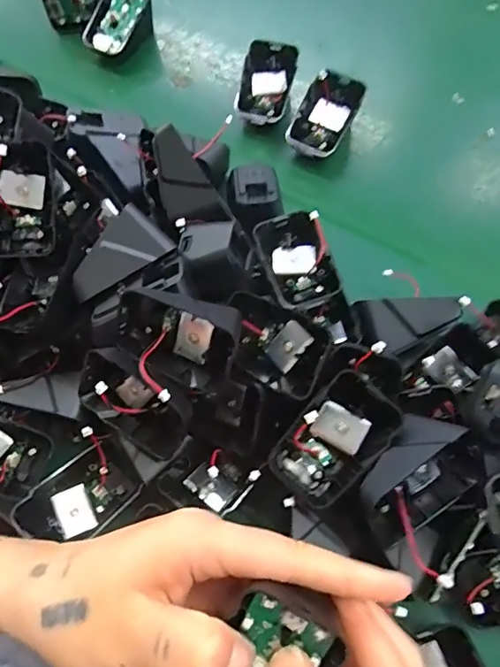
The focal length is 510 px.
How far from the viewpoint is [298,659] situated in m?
0.187

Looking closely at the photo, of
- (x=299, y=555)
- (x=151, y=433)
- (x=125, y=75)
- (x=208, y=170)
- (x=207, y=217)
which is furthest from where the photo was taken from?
(x=125, y=75)

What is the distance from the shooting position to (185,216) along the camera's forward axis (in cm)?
33.6

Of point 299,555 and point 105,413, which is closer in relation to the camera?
point 299,555

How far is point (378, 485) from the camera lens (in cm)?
25.1

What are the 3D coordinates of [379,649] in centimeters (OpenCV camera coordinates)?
(4.8, 11.7, 19.0)

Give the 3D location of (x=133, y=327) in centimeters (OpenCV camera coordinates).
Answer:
(-6.7, -0.3, 29.3)

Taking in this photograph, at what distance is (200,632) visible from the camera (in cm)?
17.6

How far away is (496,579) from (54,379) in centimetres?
28.7

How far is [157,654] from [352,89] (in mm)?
412

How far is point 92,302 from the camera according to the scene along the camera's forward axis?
0.307 metres

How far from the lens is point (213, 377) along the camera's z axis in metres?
0.285

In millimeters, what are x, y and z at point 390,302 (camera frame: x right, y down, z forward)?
(89, -19, 323)

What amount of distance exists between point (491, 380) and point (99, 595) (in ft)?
0.657

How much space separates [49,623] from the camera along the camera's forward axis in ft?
0.628

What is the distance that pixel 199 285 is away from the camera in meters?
0.327

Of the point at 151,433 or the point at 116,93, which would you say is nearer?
the point at 151,433

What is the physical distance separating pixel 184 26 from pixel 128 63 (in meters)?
0.275

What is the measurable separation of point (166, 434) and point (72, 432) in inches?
3.27

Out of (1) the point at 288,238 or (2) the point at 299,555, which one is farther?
(1) the point at 288,238

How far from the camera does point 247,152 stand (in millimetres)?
447

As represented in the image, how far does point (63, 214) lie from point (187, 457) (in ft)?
0.615

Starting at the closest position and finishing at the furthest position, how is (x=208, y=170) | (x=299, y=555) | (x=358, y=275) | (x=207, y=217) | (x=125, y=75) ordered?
(x=299, y=555) → (x=207, y=217) → (x=208, y=170) → (x=358, y=275) → (x=125, y=75)
